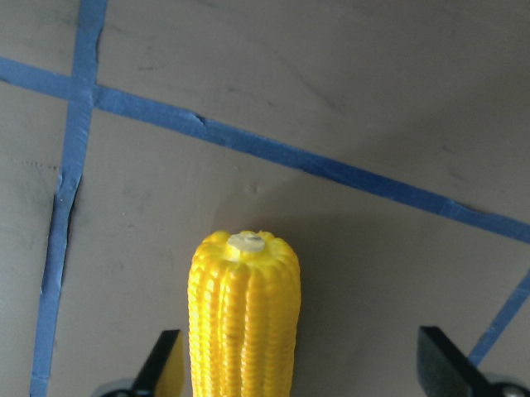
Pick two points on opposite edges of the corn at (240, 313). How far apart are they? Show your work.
Real size ≈ 4.8 cm
Edges: (189, 313), (298, 313)
Size in pixels = 298 - 189 = 109 px
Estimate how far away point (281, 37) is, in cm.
15.7
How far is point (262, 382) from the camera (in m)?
0.171
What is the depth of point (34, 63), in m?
0.159
